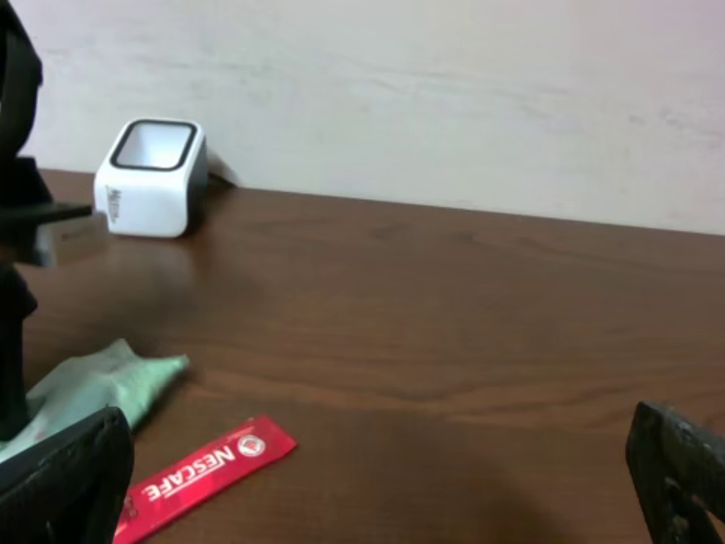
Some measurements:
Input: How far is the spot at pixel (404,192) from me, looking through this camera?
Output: 59 cm
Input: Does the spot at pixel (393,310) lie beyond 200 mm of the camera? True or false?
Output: true
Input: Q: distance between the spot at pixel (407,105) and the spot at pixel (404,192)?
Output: 10 cm
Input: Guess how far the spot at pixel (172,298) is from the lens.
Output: 41 cm
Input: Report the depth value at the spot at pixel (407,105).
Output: 54 cm
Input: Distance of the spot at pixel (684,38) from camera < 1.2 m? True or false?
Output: true
